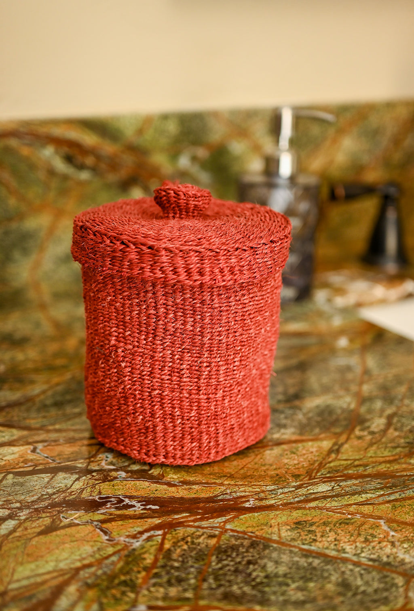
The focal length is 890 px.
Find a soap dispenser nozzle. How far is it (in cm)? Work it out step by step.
Location: (284, 135)
Opposite edges: (273, 175), (303, 108)
Apparent span = √((303 - 273)² + (175 - 108)²) = 73 px
True span ≈ 6.7 cm
Distance from the camera = focal length · true span / apparent span = 890 · 6.7 / 73 = 81.7 cm
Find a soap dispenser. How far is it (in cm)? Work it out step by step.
Location: (288, 200)
Opposite edges: (281, 108), (298, 299)
Apparent span = √((298 - 281)² + (299 - 108)²) = 192 px
True span ≈ 17.5 cm
Distance from the camera = focal length · true span / apparent span = 890 · 17.5 / 192 = 81.1 cm
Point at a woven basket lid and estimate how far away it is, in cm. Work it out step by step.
Location: (183, 238)
Opposite edges: (73, 234), (290, 240)
Apparent span = √((290 - 73)² + (240 - 234)²) = 217 px
True span ≈ 14.1 cm
Distance from the camera = focal length · true span / apparent span = 890 · 14.1 / 217 = 57.8 cm
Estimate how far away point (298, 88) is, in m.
0.881
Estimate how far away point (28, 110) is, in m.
0.786
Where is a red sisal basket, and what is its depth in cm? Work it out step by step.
Location: (180, 322)
Opposite edges: (177, 464), (184, 185)
Apparent span = √((184 - 177)² + (464 - 185)²) = 279 px
True span ≈ 18.5 cm
Distance from the camera = focal length · true span / apparent span = 890 · 18.5 / 279 = 59.0 cm
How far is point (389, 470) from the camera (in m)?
0.605
